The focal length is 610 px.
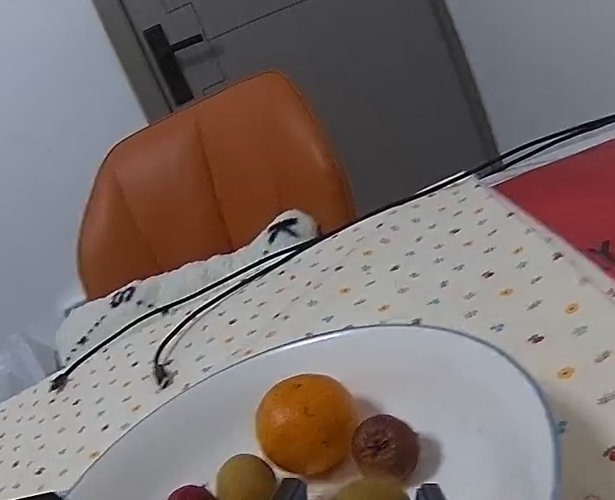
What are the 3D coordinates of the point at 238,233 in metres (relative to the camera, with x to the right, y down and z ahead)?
(-0.106, -0.026, 0.942)

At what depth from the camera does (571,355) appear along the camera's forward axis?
24.5cm

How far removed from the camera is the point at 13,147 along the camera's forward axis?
1.626 m

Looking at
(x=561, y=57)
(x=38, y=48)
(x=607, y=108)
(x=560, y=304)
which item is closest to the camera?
(x=560, y=304)

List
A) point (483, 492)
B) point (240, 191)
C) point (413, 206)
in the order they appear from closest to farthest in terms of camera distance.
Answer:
point (483, 492) → point (413, 206) → point (240, 191)

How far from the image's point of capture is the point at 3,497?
35.7 centimetres

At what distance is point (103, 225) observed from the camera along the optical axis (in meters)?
0.953

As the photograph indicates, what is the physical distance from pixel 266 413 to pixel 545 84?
126.6 centimetres

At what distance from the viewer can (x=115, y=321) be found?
2.826ft

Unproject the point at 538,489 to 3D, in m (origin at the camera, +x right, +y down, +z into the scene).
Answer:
(0.062, 0.063, 0.147)

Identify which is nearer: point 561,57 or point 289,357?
point 289,357

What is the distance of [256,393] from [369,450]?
7.9 centimetres

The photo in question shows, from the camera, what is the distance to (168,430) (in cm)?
27.2

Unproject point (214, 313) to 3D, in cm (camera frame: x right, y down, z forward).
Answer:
(-7.6, 5.0, 49.3)

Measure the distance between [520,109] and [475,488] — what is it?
1.449 meters

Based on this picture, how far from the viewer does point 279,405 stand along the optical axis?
0.769 feet

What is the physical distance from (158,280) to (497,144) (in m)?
1.198

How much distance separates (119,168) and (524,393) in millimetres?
901

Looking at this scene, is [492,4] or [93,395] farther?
[492,4]

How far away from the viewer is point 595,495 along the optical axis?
17.4cm

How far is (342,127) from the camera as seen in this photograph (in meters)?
1.717

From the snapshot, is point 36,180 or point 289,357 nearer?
point 289,357

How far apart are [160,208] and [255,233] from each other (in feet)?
0.540
